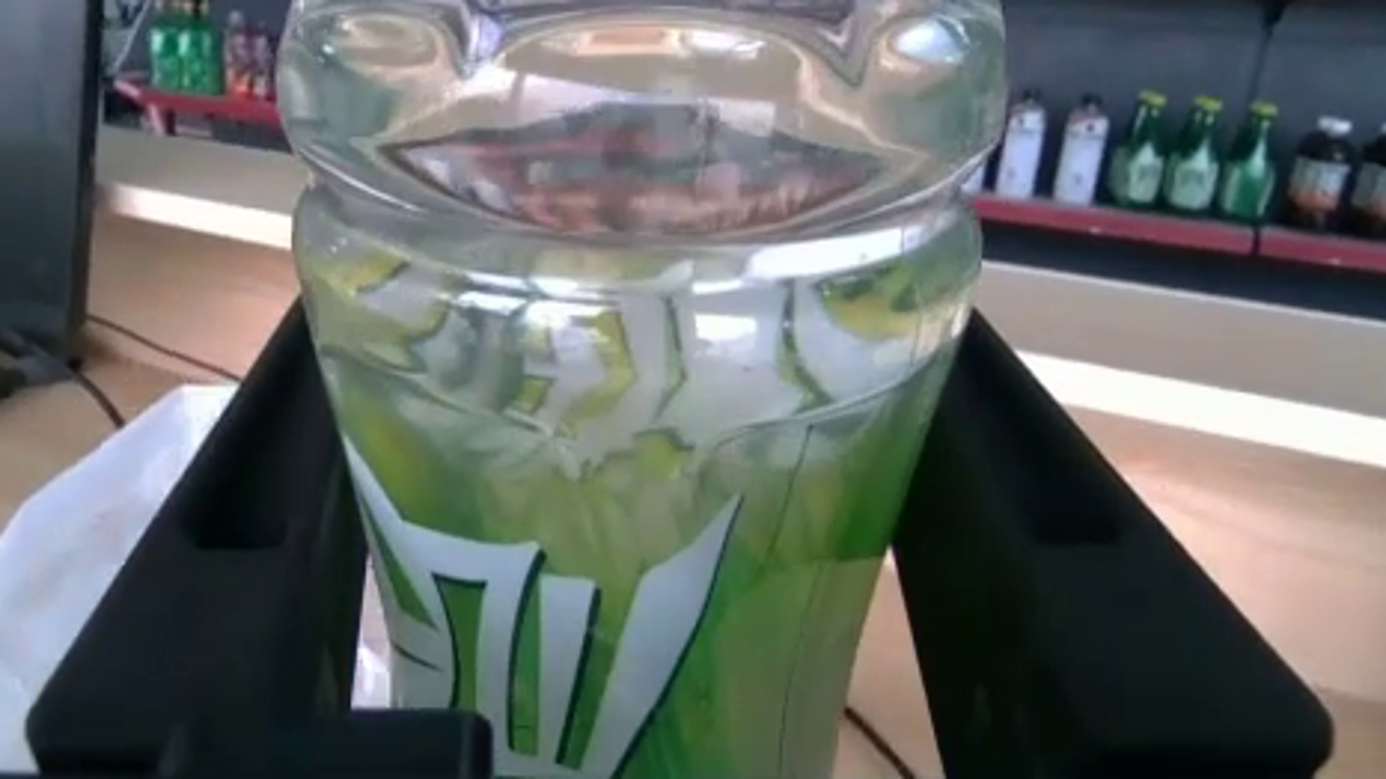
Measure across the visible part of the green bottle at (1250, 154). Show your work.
True size ≈ 20.5 cm
Edges: (1243, 221), (1256, 103)
Apparent size = sqrt((1256 - 1243)^2 + (221 - 103)^2) = 119 px
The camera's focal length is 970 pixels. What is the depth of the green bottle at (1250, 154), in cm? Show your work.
Distance from the camera = focal length * true size / apparent size = 970 * 20.5 / 119 = 167.1 cm
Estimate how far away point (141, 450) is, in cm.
39.6
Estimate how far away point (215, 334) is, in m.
0.71
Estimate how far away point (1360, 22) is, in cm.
159.3
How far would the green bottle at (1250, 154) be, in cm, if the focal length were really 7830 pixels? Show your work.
Distance from the camera = focal length * true size / apparent size = 7830 * 20.5 / 119 = 1348.9 cm
